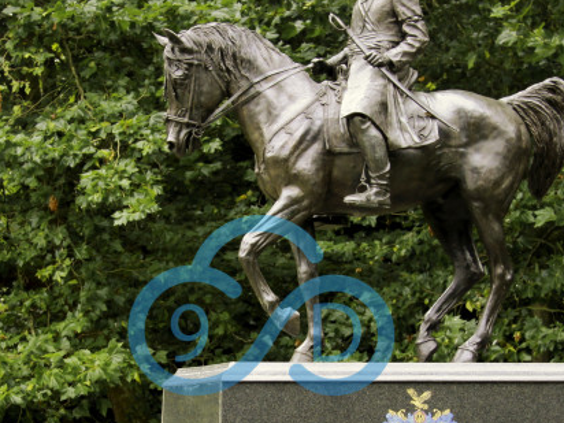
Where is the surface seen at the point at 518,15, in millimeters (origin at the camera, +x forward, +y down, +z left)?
(12356, -1900, -2303)

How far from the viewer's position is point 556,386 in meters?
7.54

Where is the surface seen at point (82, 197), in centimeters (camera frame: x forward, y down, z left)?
(1265, -14, 203)

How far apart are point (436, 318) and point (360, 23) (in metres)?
2.01

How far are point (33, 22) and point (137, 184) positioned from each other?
217 centimetres

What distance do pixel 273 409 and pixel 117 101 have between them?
663cm

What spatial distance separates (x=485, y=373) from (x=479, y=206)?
4.27ft

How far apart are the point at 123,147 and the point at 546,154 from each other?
5780mm

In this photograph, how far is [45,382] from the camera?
483 inches

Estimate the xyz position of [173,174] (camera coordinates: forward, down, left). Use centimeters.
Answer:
(1453, -42, 127)

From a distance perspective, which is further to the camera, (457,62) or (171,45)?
(457,62)

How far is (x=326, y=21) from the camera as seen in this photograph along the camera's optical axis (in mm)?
13842

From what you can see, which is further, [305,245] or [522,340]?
[522,340]

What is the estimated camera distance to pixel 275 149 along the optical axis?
26.3ft

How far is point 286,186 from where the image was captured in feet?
26.3

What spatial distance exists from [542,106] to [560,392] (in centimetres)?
211

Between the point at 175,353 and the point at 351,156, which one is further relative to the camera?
the point at 175,353

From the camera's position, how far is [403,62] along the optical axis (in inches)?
319

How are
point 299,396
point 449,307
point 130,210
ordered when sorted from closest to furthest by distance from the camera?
1. point 299,396
2. point 449,307
3. point 130,210

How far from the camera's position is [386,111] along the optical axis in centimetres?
796

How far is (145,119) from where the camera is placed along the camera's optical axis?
41.7 feet

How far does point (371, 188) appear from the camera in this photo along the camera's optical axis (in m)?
7.97

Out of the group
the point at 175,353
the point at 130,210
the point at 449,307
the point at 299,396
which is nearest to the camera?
the point at 299,396
